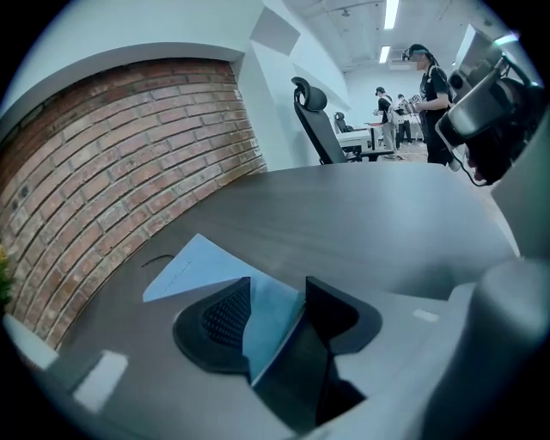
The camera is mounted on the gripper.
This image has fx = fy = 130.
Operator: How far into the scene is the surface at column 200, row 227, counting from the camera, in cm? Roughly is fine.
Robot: 30
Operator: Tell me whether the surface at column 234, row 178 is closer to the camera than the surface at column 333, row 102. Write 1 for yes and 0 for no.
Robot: 1
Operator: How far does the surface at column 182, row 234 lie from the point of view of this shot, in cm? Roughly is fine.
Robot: 30
